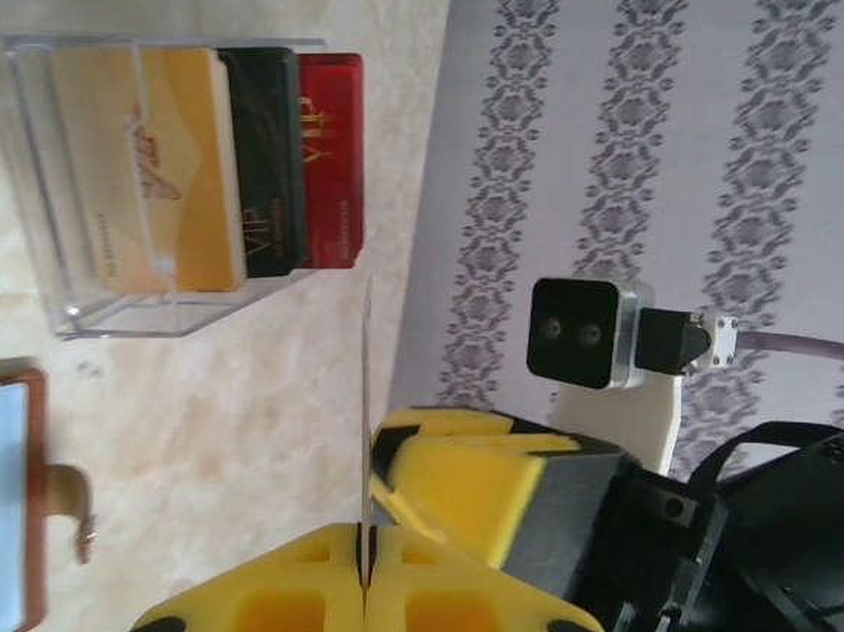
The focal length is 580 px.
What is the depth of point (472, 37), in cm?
69.9
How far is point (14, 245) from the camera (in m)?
0.200
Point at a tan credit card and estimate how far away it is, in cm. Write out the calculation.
Pixel: (145, 110)
Opposite edges: (137, 47), (160, 291)
Size in pixels = √((160 − 137)² + (291 − 47)²) = 245 px
True size ≈ 8.7 cm
Depth = focal length × true size ÷ size in pixels = 580 × 8.7 ÷ 245 = 20.6 cm
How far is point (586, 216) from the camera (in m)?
0.658
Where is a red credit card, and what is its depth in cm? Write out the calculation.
Pixel: (333, 107)
Opposite edges: (330, 53), (335, 267)
Size in pixels = √((335 − 330)² + (267 − 53)²) = 214 px
True size ≈ 9.2 cm
Depth = focal length × true size ÷ size in pixels = 580 × 9.2 ÷ 214 = 24.9 cm
